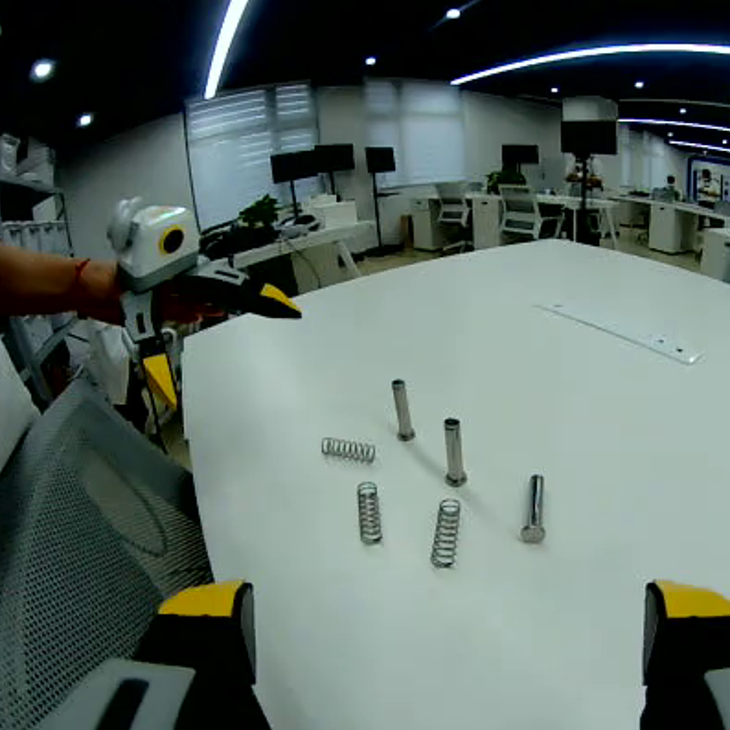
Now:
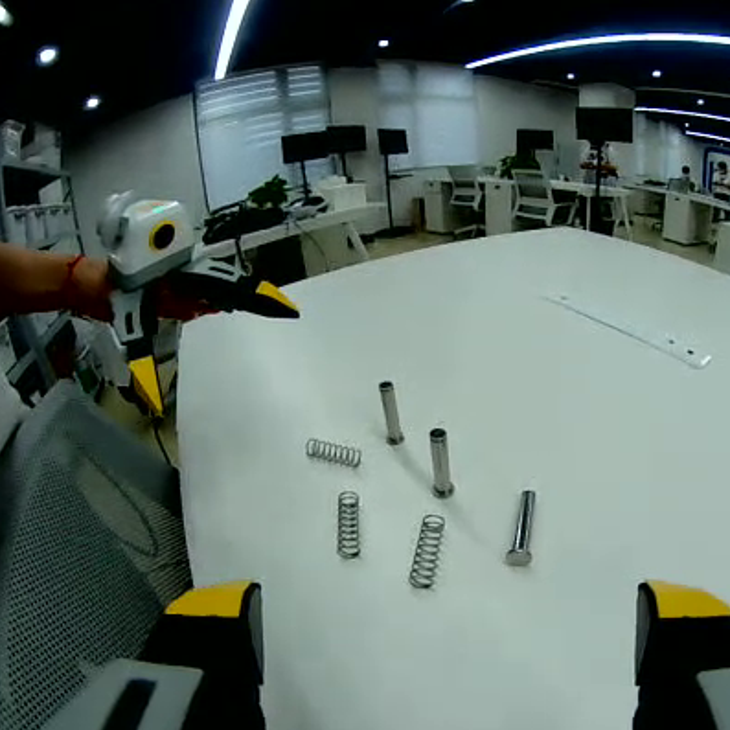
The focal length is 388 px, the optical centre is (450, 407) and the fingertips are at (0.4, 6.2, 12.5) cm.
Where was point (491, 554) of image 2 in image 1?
[506, 533]
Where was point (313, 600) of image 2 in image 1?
[335, 586]
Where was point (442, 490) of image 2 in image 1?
[455, 478]
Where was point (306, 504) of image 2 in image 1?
[324, 498]
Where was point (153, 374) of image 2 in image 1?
[167, 372]
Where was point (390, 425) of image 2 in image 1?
[402, 422]
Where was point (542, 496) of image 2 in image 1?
[549, 481]
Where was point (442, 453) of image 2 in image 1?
[455, 441]
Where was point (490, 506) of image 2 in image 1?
[501, 491]
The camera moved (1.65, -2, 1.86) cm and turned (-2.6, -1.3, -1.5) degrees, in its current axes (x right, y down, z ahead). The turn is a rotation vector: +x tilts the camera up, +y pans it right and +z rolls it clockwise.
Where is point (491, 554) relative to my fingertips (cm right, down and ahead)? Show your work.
Same point in image 1: (506, 533)
Lens distortion: small
Corrected for the turn = (506, 533) rotated by (2.6, 1.3, 1.5) degrees = (511, 516)
Disparity in y = 516 − 554 = -38 px
Pixels from centre = 516 − 407 = 109 px
Depth = (focal length × move down − pixels from centre × move ahead) / disparity = (388 × (-2) − 109 × 1.86) / (-38) = (-776 − 202.74) / (-38) = -978.74 / (-38) = 25.8 cm
Right of the camera ≈ 2.9 cm
Down from the camera ≈ 10.3 cm
From the fingertips = (right, down, depth) − fingertips = (2.9, 10.3, 25.8) − (0.4, 6.2, 12.5) = (2.5, 4.1, 13.3) cm
If I closed now, would that point be between the fingertips? no
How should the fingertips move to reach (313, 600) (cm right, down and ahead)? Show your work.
Same point in image 1: (335, 586)
Lens distortion: too large to triangulate
Depth by eye ≈ 22.2 cm
Right of the camera ≈ -9.1 cm
Down from the camera ≈ 12.7 cm
From the fingertips = (right, down, depth) − fingertips = (-9.1, 12.7, 22.2) − (0.4, 6.2, 12.5) = (-9.5, 6.5, 9.7) cm
If I closed now, would that point be between the fingertips? no
